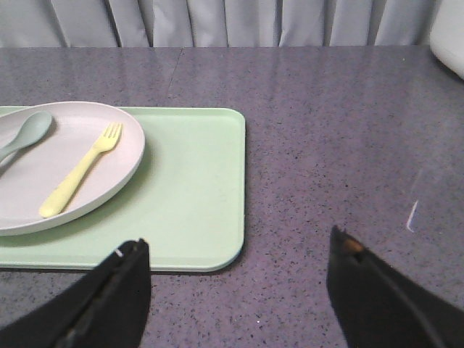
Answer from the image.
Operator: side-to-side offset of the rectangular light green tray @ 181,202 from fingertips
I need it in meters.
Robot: left 0.055 m
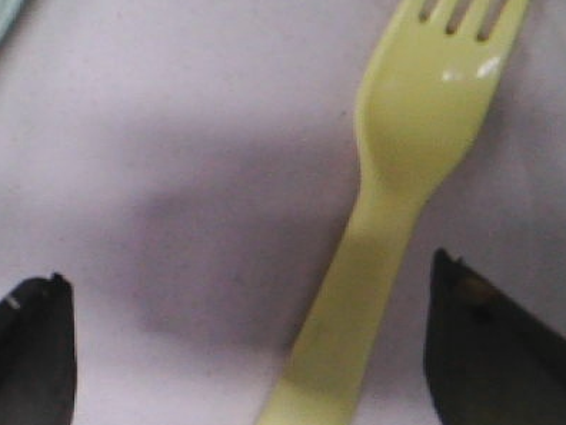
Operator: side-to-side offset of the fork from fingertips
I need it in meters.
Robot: right 0.037 m
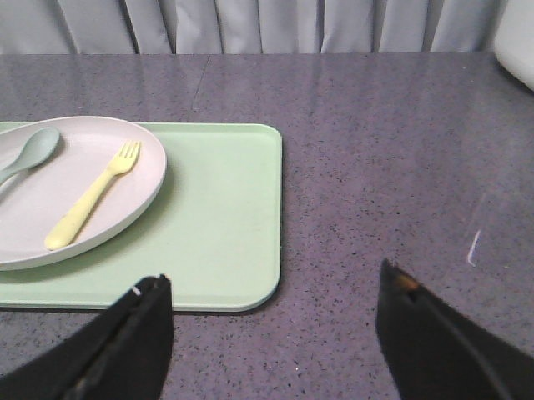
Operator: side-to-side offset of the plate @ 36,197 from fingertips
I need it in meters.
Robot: left 0.234 m
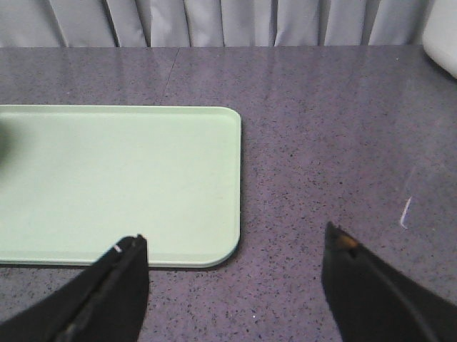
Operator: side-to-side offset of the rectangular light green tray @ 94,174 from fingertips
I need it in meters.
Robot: left 0.157 m
